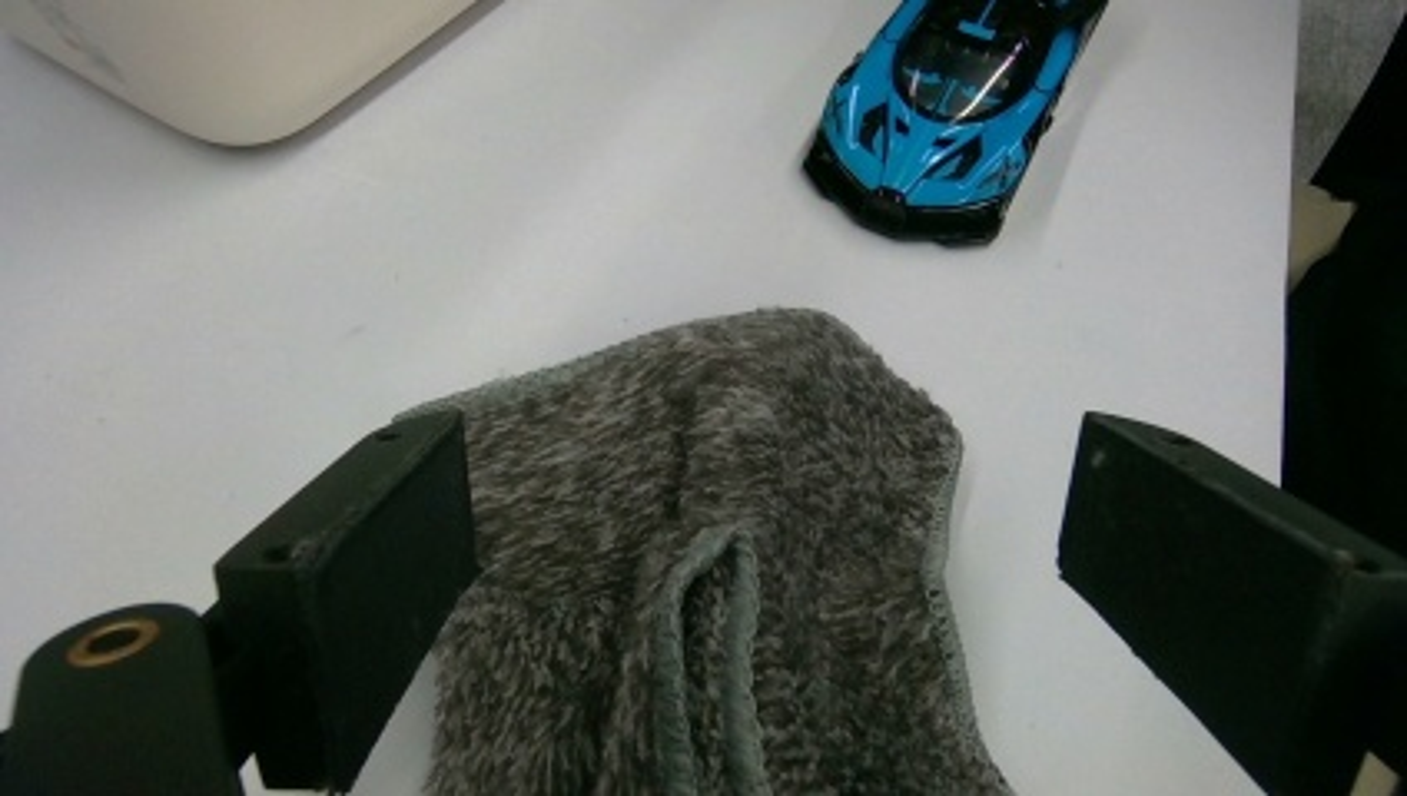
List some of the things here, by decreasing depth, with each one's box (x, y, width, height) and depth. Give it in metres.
- blue toy car: [803, 0, 302, 245]; 0.225 m
- beige plastic container: [0, 0, 475, 146]; 0.218 m
- gray microfiber cloth: [421, 312, 588, 484]; 0.109 m

